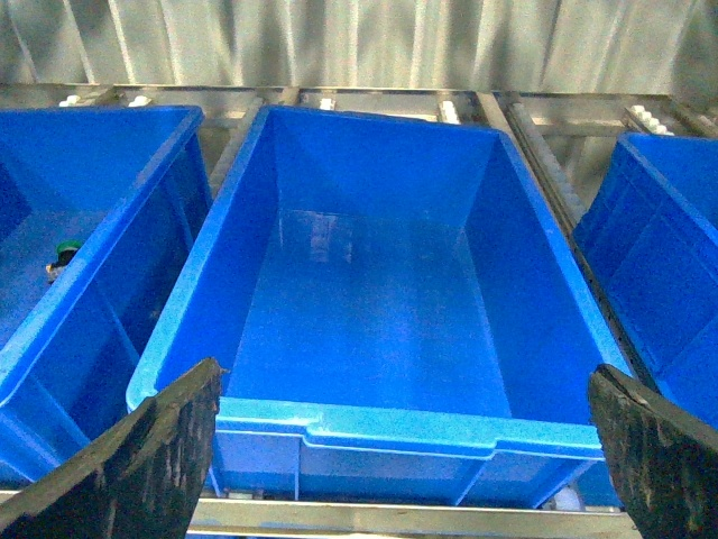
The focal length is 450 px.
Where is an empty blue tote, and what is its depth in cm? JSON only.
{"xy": [370, 421], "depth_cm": 27.7}
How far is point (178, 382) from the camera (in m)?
0.087
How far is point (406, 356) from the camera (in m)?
0.534
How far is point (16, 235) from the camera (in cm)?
65.6
